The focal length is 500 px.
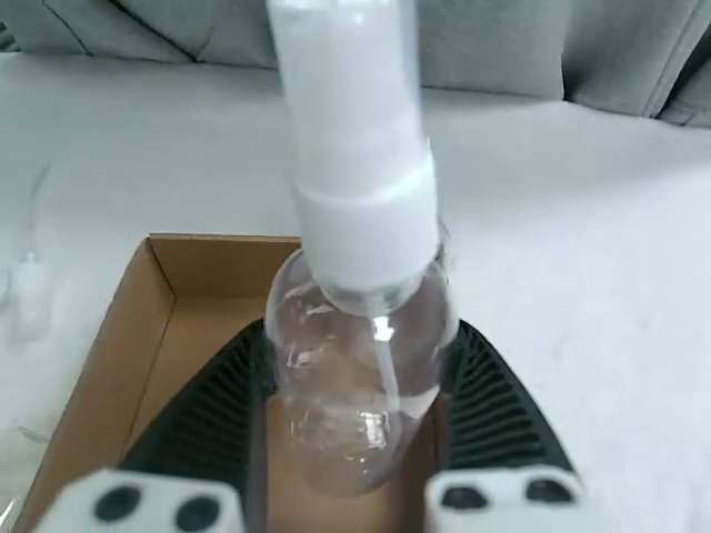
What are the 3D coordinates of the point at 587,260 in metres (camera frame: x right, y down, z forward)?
(0.140, -0.004, 0.317)

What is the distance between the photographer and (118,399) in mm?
232

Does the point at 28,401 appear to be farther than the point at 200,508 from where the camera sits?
Yes

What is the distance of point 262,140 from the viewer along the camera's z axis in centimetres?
38.5

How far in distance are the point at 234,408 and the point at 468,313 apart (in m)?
0.21

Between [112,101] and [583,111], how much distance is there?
1.261 feet

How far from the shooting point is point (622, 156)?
377 millimetres

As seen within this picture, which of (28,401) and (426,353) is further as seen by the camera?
(28,401)

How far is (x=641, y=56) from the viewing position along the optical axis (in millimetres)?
322

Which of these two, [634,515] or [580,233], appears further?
[580,233]

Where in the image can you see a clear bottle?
[362,366]

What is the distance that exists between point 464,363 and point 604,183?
29.8 cm

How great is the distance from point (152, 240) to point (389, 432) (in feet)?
0.58

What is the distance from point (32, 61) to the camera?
17.70 inches

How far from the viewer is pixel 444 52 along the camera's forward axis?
1.194 feet

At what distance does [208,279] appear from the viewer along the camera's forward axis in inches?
10.85

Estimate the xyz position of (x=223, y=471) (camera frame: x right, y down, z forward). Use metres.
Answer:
(-0.024, 0.035, 0.085)

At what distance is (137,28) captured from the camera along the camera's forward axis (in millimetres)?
394
